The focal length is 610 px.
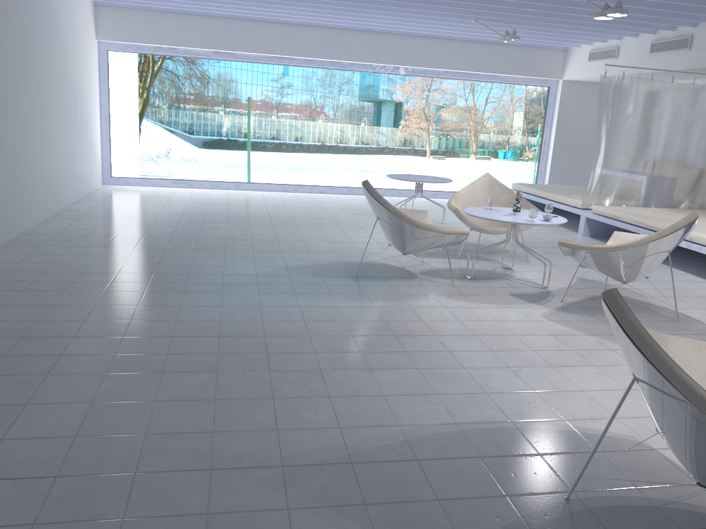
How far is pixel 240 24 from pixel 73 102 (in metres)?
2.67

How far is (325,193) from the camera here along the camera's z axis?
9629 mm

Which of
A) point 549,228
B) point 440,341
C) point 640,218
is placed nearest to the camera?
point 440,341

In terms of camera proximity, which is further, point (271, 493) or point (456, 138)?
point (456, 138)

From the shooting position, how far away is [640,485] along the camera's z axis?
2213 millimetres

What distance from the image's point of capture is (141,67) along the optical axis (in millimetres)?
10193

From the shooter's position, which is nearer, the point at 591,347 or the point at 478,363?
the point at 478,363

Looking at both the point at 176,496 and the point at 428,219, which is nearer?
the point at 176,496

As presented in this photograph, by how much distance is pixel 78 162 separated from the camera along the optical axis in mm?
7544

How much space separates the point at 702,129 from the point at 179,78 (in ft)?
25.9

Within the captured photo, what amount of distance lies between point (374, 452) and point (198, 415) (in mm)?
740

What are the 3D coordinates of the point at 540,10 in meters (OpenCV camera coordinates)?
(2.02, -2.73, 6.57)

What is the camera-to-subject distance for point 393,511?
197 centimetres

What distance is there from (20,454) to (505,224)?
4.85 meters

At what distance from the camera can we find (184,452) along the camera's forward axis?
2.23 m

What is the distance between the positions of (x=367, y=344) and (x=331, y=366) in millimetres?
396

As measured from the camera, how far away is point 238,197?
8.64m

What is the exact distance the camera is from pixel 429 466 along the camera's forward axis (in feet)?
7.35

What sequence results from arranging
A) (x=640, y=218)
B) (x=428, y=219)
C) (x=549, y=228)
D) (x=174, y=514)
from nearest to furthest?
1. (x=174, y=514)
2. (x=428, y=219)
3. (x=640, y=218)
4. (x=549, y=228)

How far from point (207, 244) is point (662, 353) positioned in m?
4.43

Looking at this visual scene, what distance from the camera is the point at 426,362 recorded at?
10.5ft

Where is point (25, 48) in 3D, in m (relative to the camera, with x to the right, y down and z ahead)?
(-2.98, -1.97, 5.57)

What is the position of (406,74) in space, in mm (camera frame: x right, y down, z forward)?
(824, -2929, 9427)
